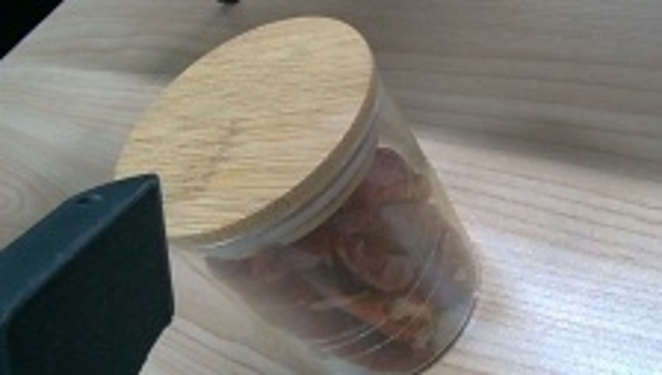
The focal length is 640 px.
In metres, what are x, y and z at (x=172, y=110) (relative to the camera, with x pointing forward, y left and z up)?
(0.134, 0.032, 0.016)

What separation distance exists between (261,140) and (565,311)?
0.078m

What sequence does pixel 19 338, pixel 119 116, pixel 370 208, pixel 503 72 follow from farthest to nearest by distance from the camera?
1. pixel 119 116
2. pixel 503 72
3. pixel 370 208
4. pixel 19 338

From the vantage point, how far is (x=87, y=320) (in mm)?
75

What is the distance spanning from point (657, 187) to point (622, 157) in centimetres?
1.3

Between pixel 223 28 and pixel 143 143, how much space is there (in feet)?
0.616

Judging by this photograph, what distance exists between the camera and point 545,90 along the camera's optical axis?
0.184 m

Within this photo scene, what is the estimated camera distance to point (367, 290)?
12.7 cm

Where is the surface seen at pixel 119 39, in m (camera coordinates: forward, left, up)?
(0.354, 0.112, 0.079)

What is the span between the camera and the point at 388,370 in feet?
0.477

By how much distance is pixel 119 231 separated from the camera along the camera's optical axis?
0.265ft

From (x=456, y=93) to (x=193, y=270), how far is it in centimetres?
10.0

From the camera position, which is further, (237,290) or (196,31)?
(196,31)

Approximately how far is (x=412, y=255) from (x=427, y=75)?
99 mm

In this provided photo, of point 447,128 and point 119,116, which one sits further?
point 119,116

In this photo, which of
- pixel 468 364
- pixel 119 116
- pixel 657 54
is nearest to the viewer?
pixel 468 364

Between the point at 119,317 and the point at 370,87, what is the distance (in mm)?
54

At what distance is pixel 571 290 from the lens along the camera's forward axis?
14.2cm

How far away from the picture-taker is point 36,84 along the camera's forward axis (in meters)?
0.370

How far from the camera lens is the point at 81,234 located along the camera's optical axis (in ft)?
0.246

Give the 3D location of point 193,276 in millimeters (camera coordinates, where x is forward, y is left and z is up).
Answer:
(206, 42, -27)

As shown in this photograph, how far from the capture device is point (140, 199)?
0.280 feet

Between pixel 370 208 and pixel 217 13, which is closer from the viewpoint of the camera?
pixel 370 208
